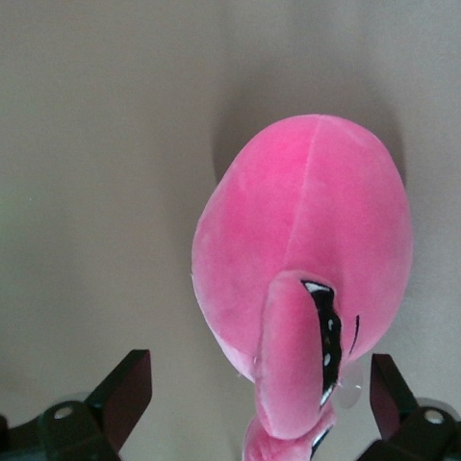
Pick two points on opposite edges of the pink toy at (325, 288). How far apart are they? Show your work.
Real size ≈ 12.0 cm
Edges: (194, 288), (404, 288)
Size in pixels = 404 - 194 = 210 px
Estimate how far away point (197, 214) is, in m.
0.33
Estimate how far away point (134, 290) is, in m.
0.39
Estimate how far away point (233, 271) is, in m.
0.18
